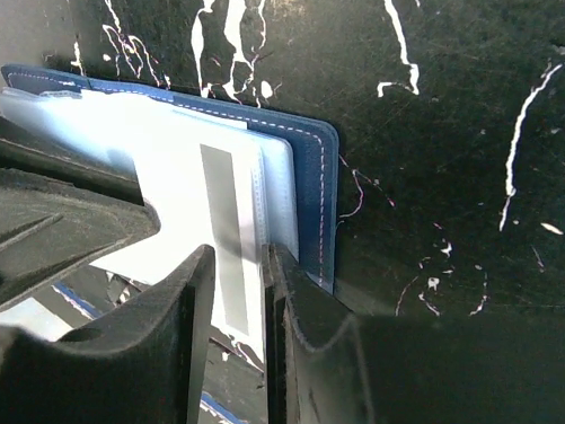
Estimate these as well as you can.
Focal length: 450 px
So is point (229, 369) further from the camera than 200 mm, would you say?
yes
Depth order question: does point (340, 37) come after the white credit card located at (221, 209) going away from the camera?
no
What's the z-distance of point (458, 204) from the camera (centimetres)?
11.2 cm
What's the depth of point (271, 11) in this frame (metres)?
0.112 m
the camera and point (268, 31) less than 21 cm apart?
yes
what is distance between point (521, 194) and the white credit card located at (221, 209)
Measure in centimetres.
8.8 cm
